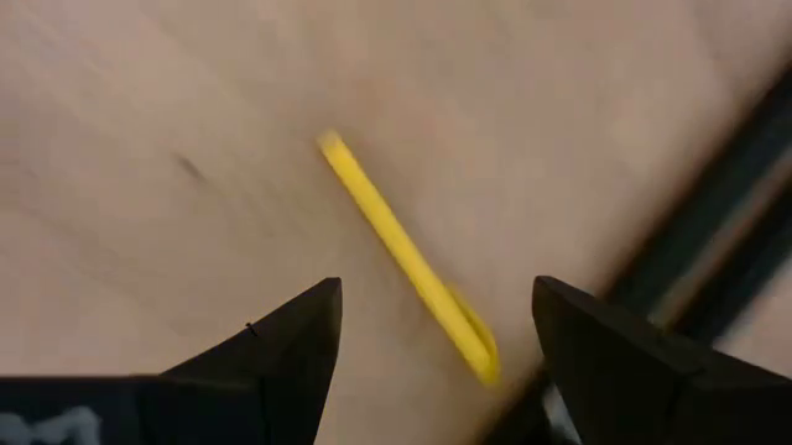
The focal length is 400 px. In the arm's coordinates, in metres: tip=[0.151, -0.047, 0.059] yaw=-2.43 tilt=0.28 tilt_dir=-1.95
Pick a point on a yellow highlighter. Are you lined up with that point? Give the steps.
Yellow highlighter: pixel (460, 322)
Where the gripper would land: (387, 235)
Error right in the image ~ 0.034 m
Error up in the image ~ -0.043 m
Image right, in the arm's axes = (cos(yaw), sin(yaw)) = (cos(-2.43), sin(-2.43)) = (-0.757, -0.653)
Image up, in the arm's axes = (-sin(yaw), cos(yaw)) = (0.653, -0.757)
Move = error right * image right + error up * image up = 0.034 * (-0.757, -0.653) + (-0.043) * (0.653, -0.757) = (-0.054, 0.010) m
Target = tip + move = (0.151, -0.047) + (-0.054, 0.010) = (0.097, -0.037) m
Length of the move = sqrt((-0.054)**2 + 0.010**2) = 0.055 m
Lined up (within 0.02 m)? 0.055 >= 0.02, so no
